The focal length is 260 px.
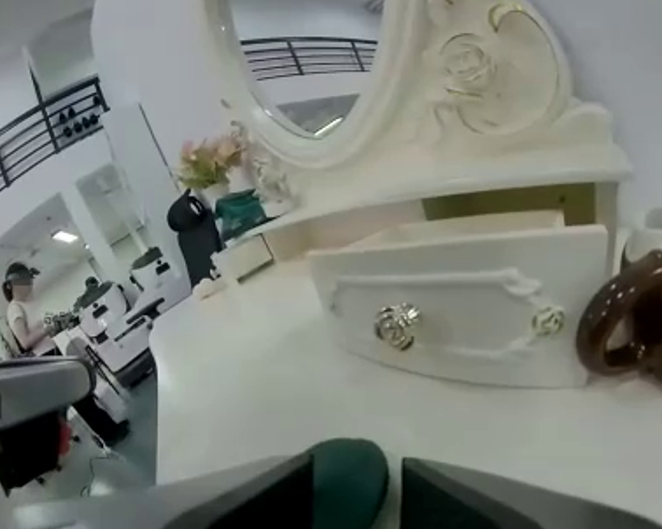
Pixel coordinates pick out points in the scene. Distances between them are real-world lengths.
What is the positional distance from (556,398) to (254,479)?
13.5cm

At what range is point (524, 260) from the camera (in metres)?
0.088

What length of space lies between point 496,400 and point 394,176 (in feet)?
1.082

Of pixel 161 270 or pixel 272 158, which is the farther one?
pixel 161 270

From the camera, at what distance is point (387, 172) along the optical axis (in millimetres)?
381

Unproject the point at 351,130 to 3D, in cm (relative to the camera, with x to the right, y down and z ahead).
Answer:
(2.7, -19.9, 38.7)

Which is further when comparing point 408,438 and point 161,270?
point 161,270

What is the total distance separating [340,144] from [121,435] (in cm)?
262.7

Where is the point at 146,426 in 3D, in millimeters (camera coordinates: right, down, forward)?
(-1476, 1156, 1581)

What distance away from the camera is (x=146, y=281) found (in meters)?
2.461

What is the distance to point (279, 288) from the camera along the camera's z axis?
16.71 inches

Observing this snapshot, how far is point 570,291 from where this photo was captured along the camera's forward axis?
3.10 inches

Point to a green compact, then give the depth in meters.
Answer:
(342, 507), 0.076 meters

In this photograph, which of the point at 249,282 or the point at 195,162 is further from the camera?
the point at 195,162

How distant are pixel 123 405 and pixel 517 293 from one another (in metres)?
3.148

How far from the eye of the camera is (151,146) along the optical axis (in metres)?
1.491

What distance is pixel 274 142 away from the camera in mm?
546

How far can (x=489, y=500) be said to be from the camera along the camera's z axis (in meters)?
0.050
